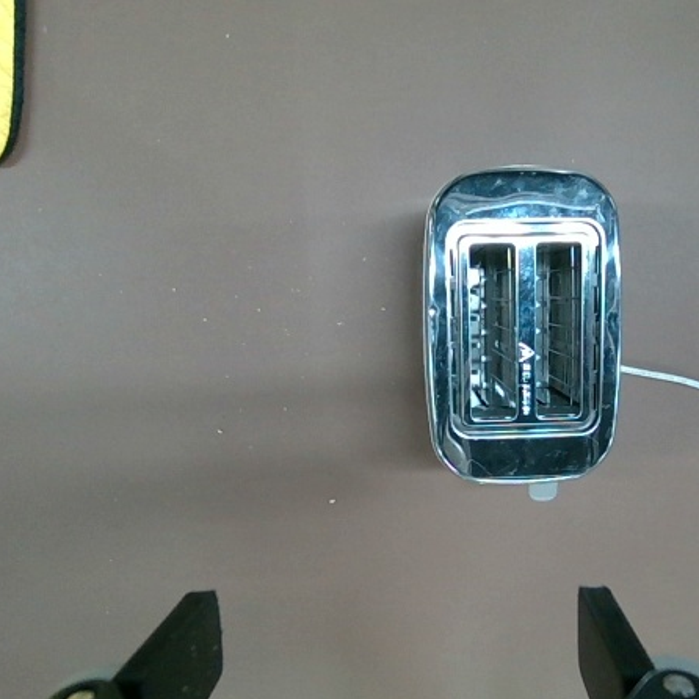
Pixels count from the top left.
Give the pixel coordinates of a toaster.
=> <525, 345>
